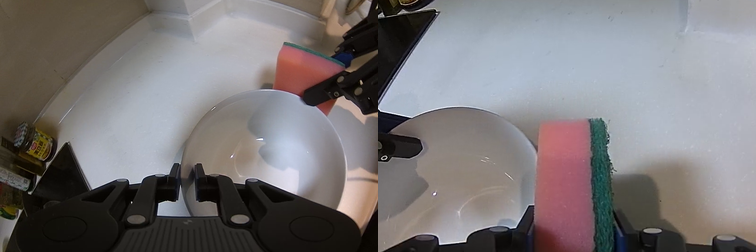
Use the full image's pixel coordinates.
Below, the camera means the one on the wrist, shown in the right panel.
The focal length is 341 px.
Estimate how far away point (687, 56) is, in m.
0.34
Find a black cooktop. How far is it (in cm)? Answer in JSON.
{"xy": [394, 31], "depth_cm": 46.0}
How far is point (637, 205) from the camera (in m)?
0.26
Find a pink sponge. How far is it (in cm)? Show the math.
Position in the image: (566, 204)
Endpoints: (535, 211), (613, 210)
Apparent span = √((613 - 535)² + (211 - 210)²) = 78 px
Actual span ≈ 2.9 cm
Distance = focal length · actual span / apparent span = 341 · 2.9 / 78 = 12.7 cm
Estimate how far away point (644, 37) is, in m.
0.37
